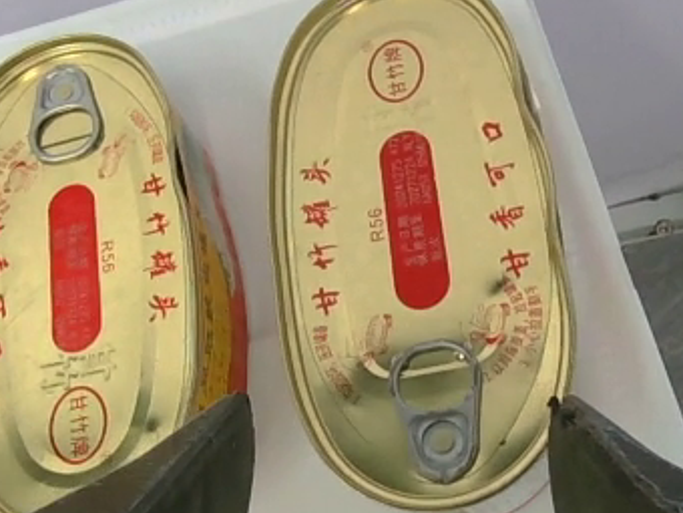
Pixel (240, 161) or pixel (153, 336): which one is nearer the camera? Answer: That would be pixel (153, 336).
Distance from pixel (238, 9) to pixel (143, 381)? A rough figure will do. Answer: Straight line: 0.15 m.
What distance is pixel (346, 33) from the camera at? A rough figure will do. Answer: Pixel (346, 33) sits about 0.23 m away.
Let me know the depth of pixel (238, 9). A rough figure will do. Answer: I'd estimate 0.29 m.
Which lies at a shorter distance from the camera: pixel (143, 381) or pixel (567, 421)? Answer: Pixel (567, 421) is the nearer one.
